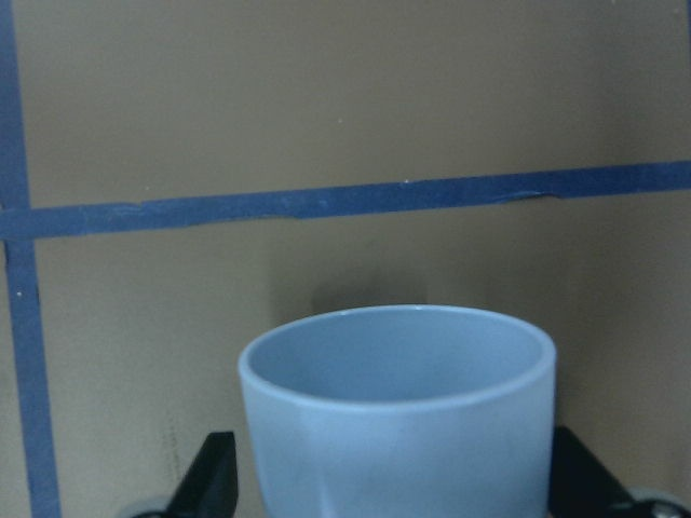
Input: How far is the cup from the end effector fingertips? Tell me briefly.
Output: Roughly 5.9 centimetres.
